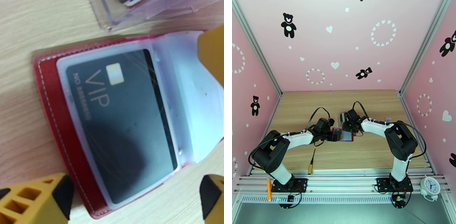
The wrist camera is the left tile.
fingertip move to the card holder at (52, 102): Left: 44 mm, up: 41 mm and forward: 17 mm
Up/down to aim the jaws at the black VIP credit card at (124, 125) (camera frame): Up
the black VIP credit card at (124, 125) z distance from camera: 103 mm
